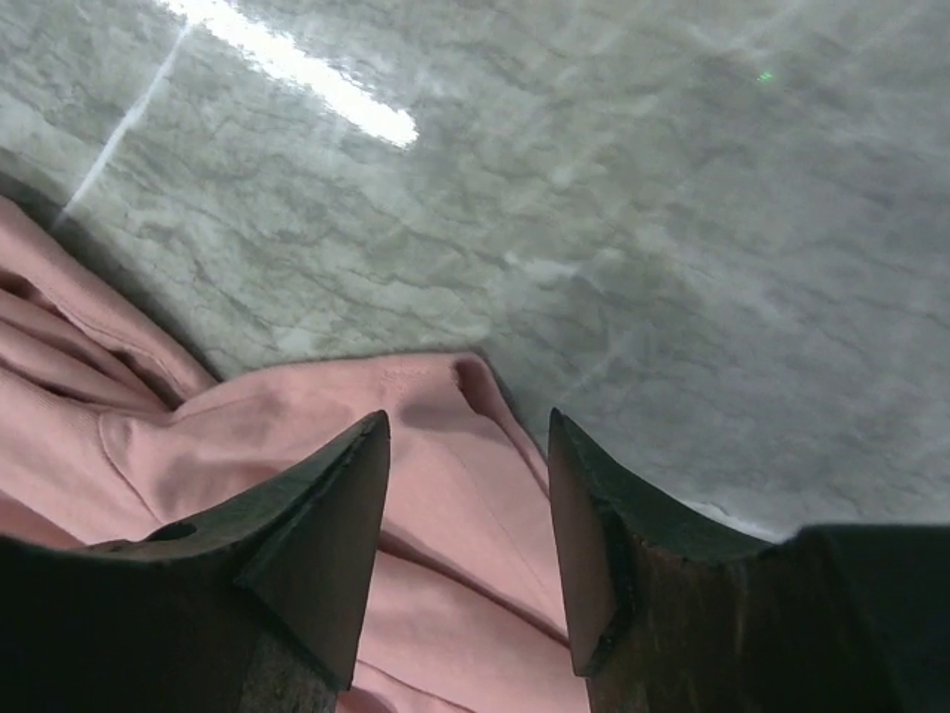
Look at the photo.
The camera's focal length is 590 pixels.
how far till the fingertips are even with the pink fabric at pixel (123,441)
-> 0.7 cm.
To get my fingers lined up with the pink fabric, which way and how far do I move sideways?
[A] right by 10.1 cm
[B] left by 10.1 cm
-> B
